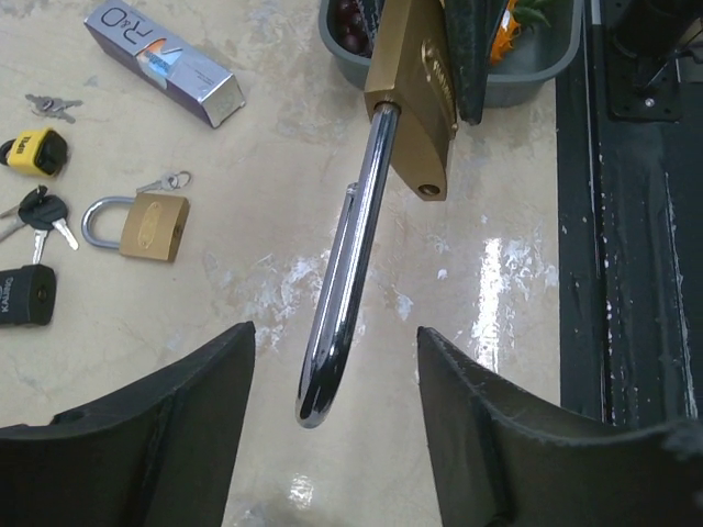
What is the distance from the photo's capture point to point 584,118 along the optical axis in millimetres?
449

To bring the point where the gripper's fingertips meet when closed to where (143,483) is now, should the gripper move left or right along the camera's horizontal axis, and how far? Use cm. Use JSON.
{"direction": "left", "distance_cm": 2.8}

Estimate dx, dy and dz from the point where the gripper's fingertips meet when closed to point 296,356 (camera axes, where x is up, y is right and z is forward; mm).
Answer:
(-55, -47, 233)

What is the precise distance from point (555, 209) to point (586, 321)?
4.39 inches

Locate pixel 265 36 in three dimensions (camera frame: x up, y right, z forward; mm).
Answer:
(271, -110, 499)

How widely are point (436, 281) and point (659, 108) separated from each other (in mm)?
299

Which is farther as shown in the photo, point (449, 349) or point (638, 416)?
point (638, 416)

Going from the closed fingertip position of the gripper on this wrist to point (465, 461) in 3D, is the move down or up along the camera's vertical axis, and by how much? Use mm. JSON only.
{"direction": "down", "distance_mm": 17}

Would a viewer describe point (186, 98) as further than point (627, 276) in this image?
Yes

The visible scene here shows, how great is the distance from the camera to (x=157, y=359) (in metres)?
0.385

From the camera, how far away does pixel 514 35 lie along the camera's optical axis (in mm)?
409

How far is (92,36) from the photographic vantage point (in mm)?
480

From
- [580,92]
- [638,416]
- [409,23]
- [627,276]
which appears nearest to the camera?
[409,23]

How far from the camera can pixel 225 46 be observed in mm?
496

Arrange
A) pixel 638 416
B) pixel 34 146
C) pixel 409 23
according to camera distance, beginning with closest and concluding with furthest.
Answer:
pixel 409 23
pixel 638 416
pixel 34 146

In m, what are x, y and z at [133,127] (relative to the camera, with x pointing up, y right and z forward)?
(0.153, -0.247, 0.465)

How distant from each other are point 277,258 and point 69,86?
33.3cm

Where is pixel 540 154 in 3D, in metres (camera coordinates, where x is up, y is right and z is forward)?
(0.116, 0.187, 0.436)

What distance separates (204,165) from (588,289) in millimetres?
397

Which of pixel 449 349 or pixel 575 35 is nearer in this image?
pixel 449 349

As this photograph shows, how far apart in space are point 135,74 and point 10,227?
215 mm

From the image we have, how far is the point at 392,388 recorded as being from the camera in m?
0.369

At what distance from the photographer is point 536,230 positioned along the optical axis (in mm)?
410

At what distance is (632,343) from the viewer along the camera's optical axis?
37.0cm

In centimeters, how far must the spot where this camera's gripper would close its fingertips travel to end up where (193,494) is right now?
6.7

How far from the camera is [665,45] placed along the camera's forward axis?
433mm

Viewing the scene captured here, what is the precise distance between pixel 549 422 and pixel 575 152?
434mm
